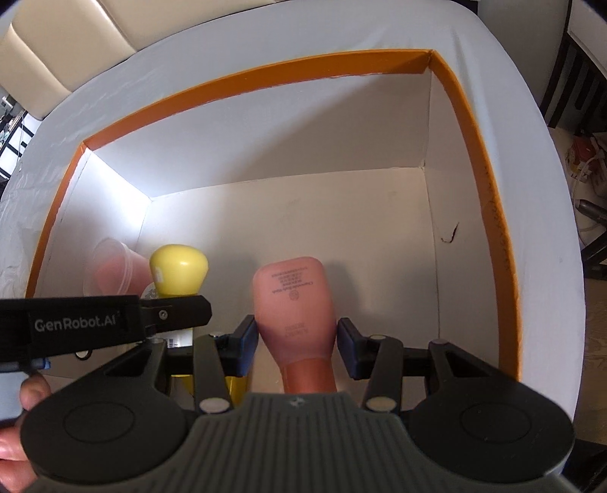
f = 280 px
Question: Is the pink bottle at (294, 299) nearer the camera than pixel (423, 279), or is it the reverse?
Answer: pink bottle at (294, 299)

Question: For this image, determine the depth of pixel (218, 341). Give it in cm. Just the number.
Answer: 9.5

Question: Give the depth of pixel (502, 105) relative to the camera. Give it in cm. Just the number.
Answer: 22.3

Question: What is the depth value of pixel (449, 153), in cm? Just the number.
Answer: 13.5

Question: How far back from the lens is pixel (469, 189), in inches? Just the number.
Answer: 4.3

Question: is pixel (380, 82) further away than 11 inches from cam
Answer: no

